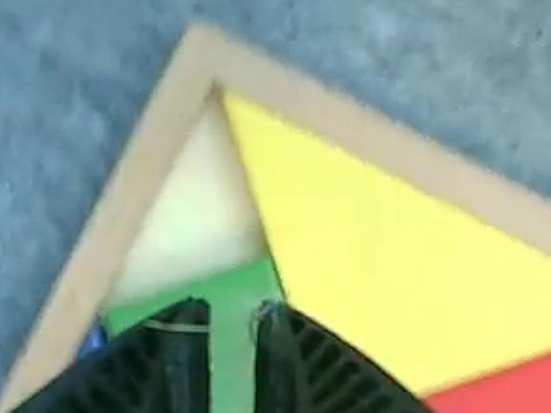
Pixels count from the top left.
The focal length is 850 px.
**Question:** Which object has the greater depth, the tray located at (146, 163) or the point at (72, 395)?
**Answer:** The tray located at (146, 163).

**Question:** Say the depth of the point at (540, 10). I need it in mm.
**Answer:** 181 mm.

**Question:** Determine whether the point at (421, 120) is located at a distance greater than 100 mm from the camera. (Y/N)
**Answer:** Y.

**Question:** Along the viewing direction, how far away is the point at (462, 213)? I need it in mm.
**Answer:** 172 mm.

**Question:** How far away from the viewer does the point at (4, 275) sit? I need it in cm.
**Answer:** 17.9 cm.

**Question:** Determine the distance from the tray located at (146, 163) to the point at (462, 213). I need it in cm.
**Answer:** 6.4 cm.

